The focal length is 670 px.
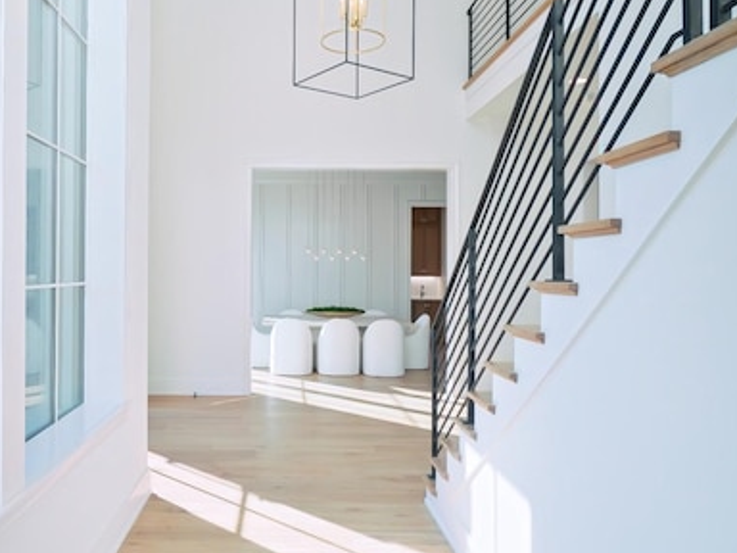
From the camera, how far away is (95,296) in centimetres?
299

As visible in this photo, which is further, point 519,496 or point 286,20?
point 286,20

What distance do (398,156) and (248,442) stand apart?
3.03 metres

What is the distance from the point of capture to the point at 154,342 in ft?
21.1

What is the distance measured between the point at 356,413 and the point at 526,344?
373 cm

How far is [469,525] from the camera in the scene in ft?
9.16

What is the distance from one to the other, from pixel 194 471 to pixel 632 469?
314 cm

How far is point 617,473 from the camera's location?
1.59 m

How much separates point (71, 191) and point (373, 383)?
4733 millimetres

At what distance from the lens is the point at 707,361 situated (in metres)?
1.25

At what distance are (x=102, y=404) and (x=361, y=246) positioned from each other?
7068 mm

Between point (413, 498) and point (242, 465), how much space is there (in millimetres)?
1178

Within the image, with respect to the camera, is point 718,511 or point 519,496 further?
point 519,496

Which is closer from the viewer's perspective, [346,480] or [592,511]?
[592,511]

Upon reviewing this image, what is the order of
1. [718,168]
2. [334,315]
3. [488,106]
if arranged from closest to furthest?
[718,168]
[488,106]
[334,315]

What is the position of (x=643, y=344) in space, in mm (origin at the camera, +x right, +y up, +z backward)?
(604, -149, -1476)

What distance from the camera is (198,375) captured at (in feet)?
21.1

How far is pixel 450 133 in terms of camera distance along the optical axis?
6.35m

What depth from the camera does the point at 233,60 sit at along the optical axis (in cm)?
633

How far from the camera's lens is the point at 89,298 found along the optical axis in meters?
2.98

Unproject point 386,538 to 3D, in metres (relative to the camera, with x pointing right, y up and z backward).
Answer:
(0.08, -1.21, -3.11)

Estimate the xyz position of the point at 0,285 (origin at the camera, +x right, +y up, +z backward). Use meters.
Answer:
(-0.97, -0.02, -1.76)

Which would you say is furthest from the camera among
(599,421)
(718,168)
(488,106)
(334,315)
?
(334,315)
